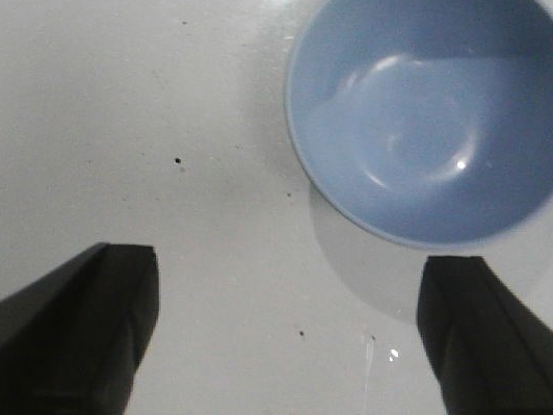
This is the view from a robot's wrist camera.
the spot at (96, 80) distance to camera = 308 mm
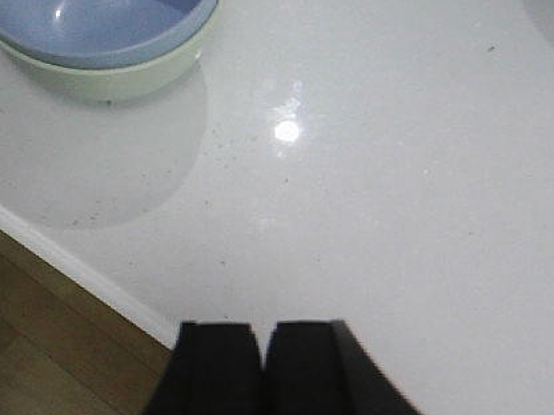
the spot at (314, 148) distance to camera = 381 mm
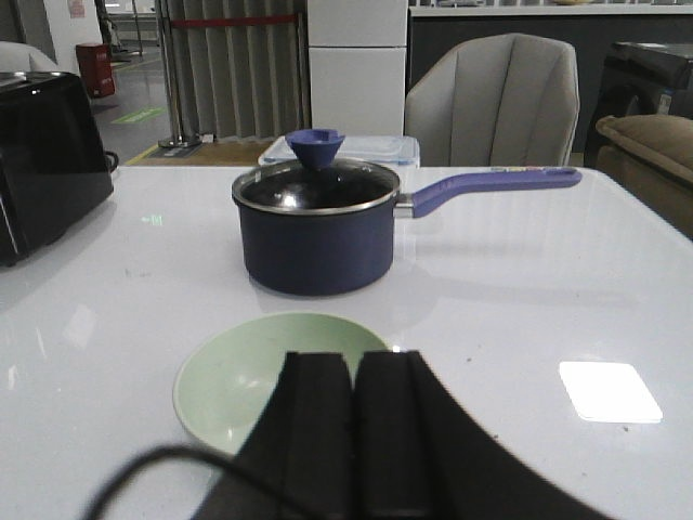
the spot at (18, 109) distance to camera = 565 mm
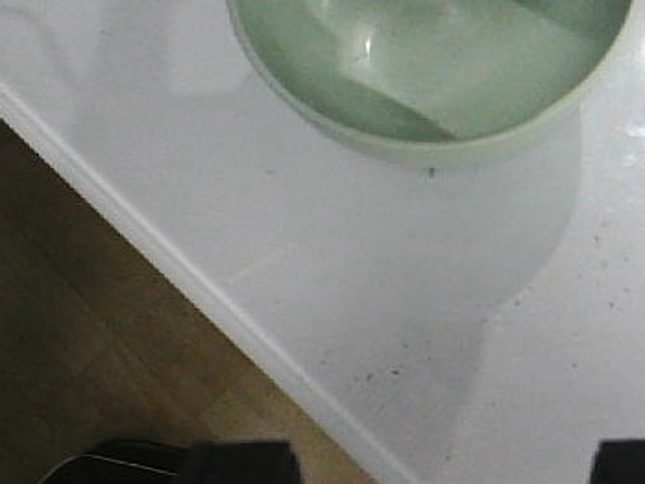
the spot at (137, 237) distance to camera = 348 mm
